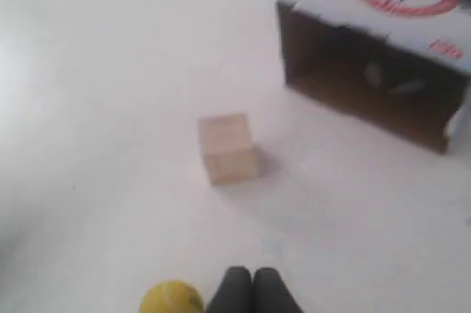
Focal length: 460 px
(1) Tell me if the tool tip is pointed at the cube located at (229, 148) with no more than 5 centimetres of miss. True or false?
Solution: false
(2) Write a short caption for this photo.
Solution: A gripper hovers over a pale surface with a few objects scattered on it.
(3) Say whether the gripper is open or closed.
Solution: Closed, or nearly closed
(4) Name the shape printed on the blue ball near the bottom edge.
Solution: The ball is yellow, not blue, and no printed shape is clear.
